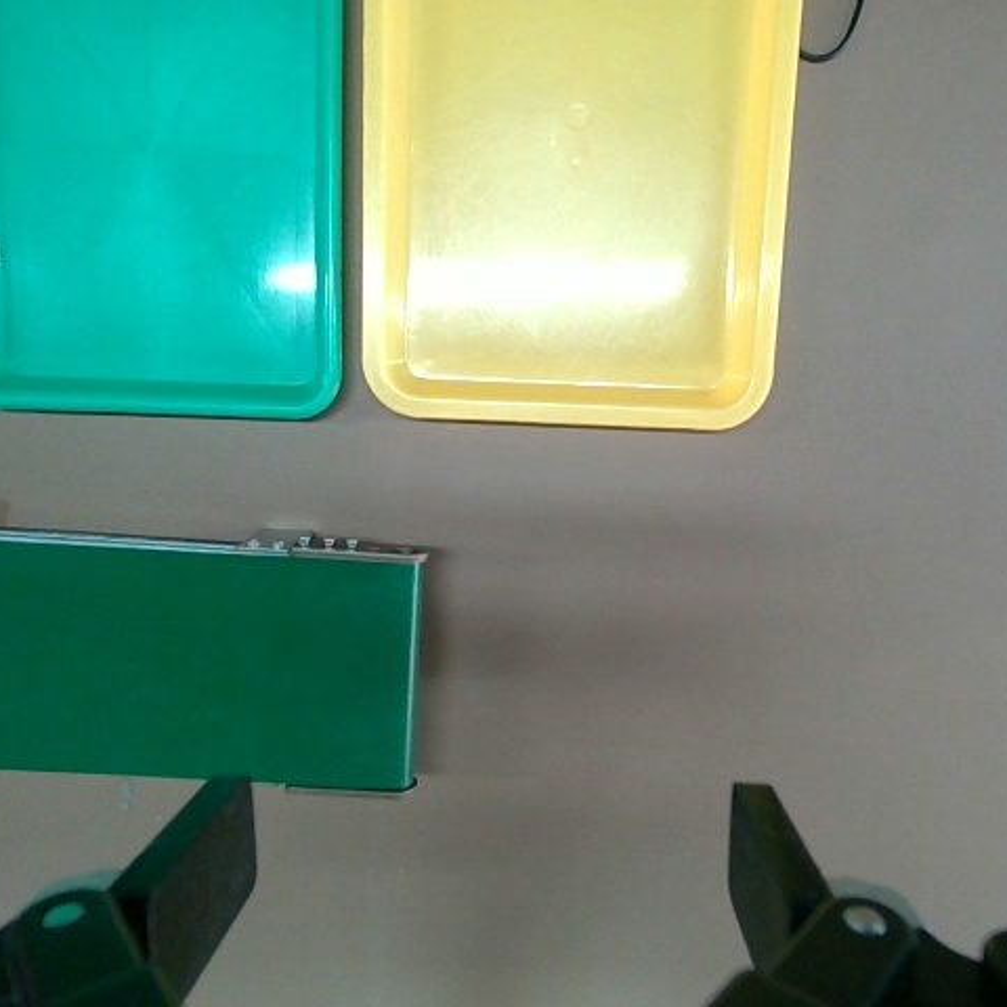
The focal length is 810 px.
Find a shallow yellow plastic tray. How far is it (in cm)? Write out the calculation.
Pixel: (577, 158)
Endpoints: (366, 211), (783, 215)
Size in pixels = √((783 − 366)² + (215 − 211)²) = 417 px
Physical size ≈ 26.2 cm
Distance = focal length × physical size / size in pixels = 810 × 26.2 / 417 = 50.9 cm
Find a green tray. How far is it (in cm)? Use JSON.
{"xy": [135, 156], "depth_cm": 51.7}
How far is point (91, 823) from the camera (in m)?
0.583
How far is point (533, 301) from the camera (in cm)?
53.9
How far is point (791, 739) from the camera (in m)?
0.591
